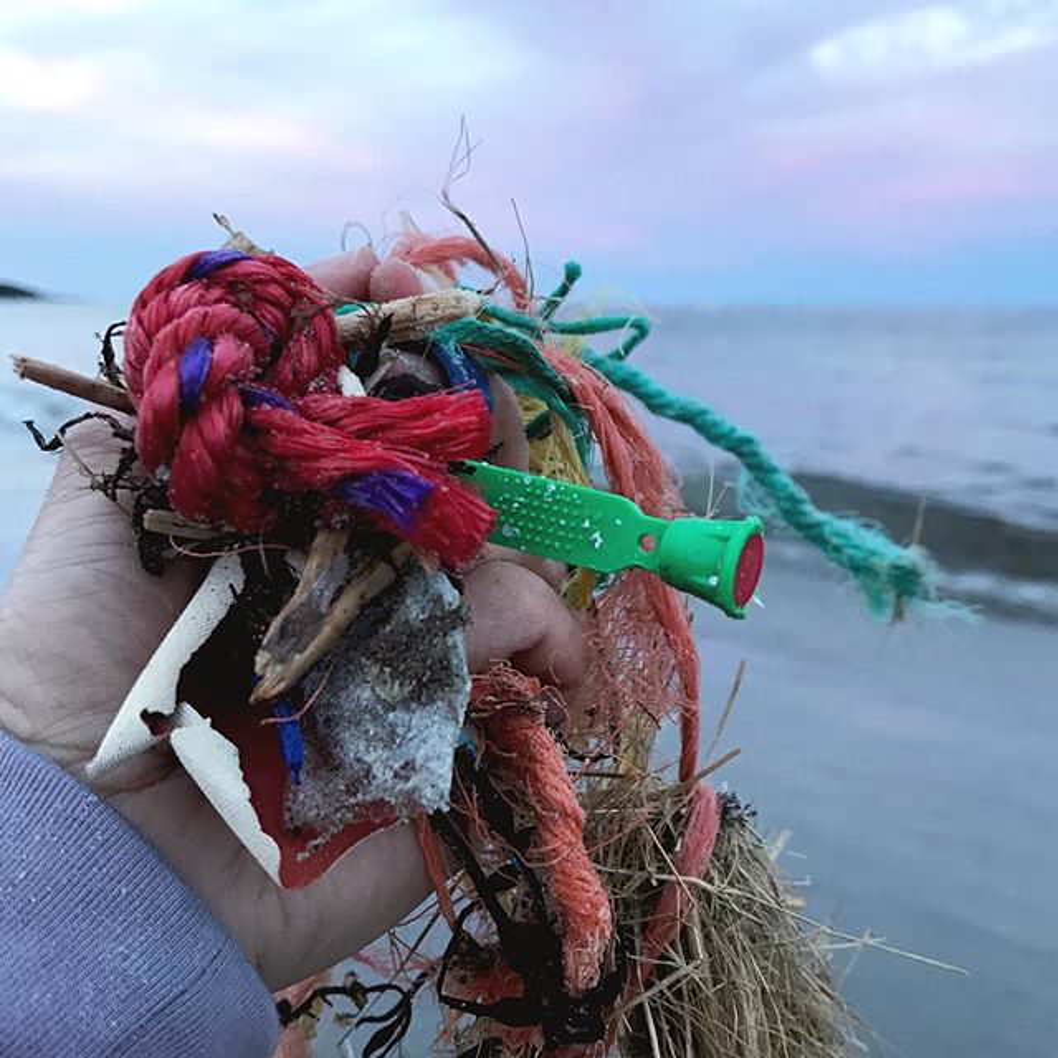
### distance camera the red rope located at (286, 409)
roughly 11.9 inches

### Please check if the dried stick located at (318, 612)'s width goes beyond 0.9 inches. (Y/N)
N

### How wide is the teal rope located at (792, 501), so I know how far to open the claw?
roughly 0.3 inches

### How much distance separates the camera from the dried stick located at (318, 612)?
roughly 11.8 inches

### Depth reading at the teal rope located at (792, 501)?
roughly 15.4 inches

### The red rope located at (286, 409): how wide?
roughly 1.6 inches

